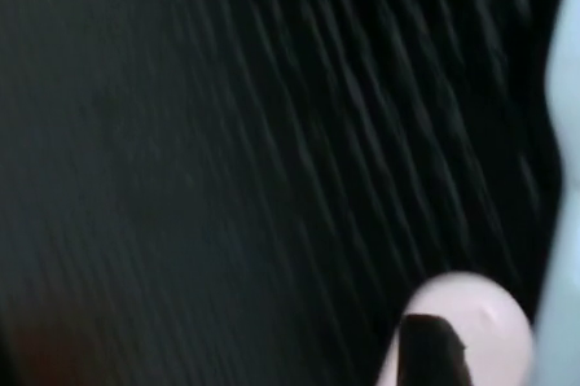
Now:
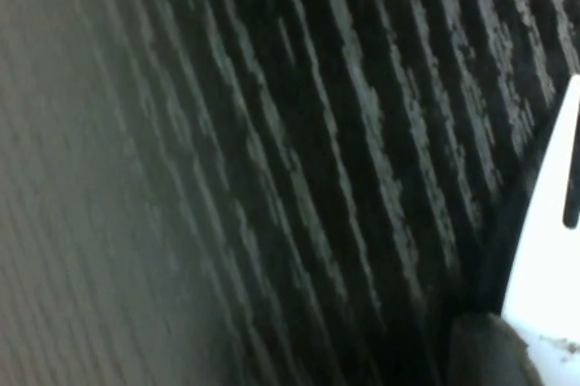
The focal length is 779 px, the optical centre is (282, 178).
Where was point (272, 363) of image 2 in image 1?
[363, 95]
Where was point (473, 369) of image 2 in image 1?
on the gripper
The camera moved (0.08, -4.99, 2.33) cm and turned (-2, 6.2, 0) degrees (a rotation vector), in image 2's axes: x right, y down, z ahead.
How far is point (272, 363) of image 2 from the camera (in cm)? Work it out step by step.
Same point in image 1: (363, 95)
Lens distortion: small
Corrected for the turn = (363, 95) rotated by (2, -6.2, 0) degrees = (279, 68)
Shift in y = 68 − 363 = -295 px
Pixels from centre = 68 − 178 = -110 px
Depth = (focal length × move down − pixels from centre × move ahead) / shift = (779 × (-4.99) − (-110) × 2.33) / (-295) = (-3887.21 − (-256.3)) / (-295) = -3630.91 / (-295) = 12.3 cm
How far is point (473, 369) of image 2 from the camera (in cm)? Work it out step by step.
Same point in image 1: it moves with the camera, so can't triangulate
Depth by eye ≈ 9.3 cm
